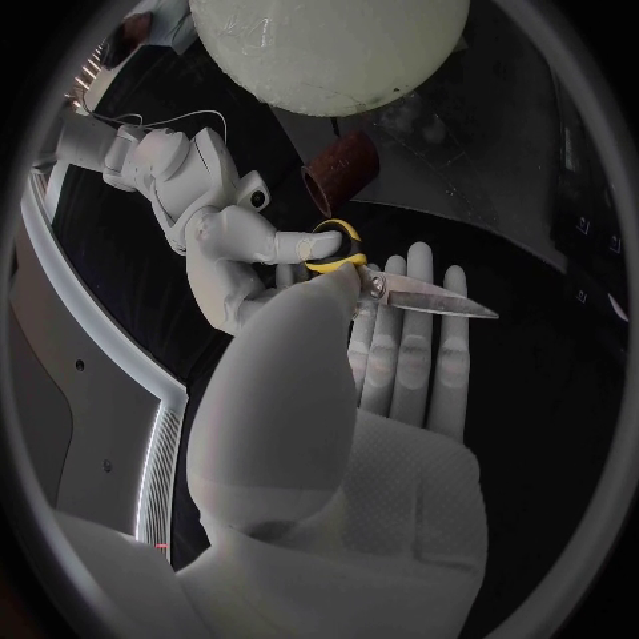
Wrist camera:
**Along the viewing direction, how far away is pixel column 183, row 312?**
1089 mm

**is there a brown cylinder here**
yes

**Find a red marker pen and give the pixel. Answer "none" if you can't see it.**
none

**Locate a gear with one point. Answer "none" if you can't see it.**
none

